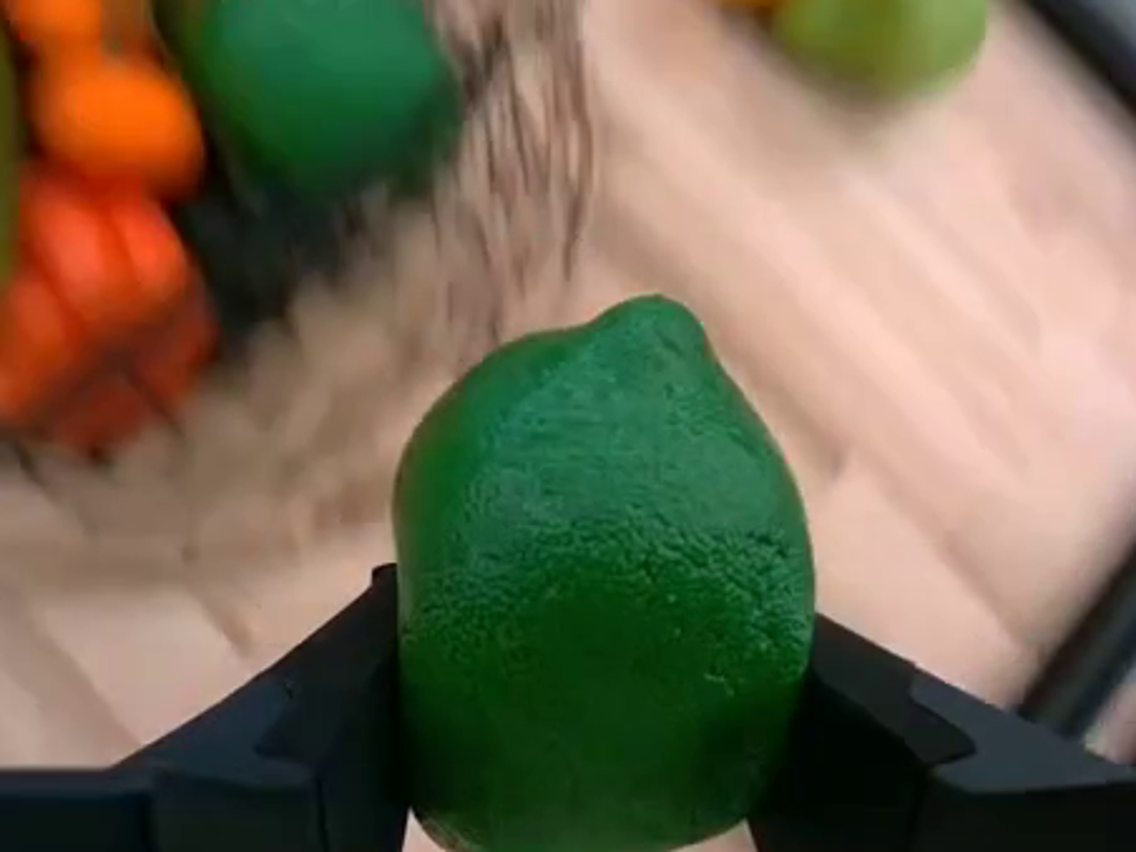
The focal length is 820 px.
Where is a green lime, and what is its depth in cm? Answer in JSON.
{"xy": [604, 591], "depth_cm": 7.3}
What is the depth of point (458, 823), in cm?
7.9
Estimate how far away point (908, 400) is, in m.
0.34
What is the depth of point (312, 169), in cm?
25.0
